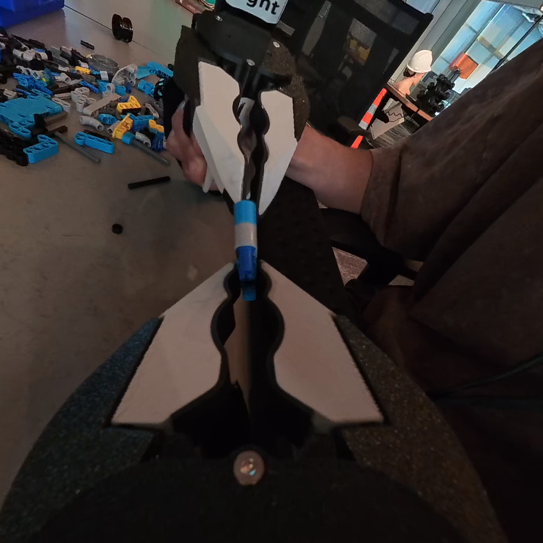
In this picture, how far from the camera is the surface at [501, 5]?
A) 1332.6 cm
B) 2092.5 cm
C) 848.6 cm
D) 540.4 cm
D
Calculate the distance from the surface at [375, 369] to the surface at [354, 101].
A) 65.9 cm
B) 137.6 cm
B
The surface at [387, 389] or the surface at [128, 508], farther from camera?
A) the surface at [387, 389]
B) the surface at [128, 508]
A
From the camera's point of view, which is nearer: the surface at [280, 247] or the surface at [168, 340]?
A) the surface at [280, 247]
B) the surface at [168, 340]
B
Estimate the distance from the camera to the surface at [375, 369].
A) 13.3 cm
B) 7.7 cm
B
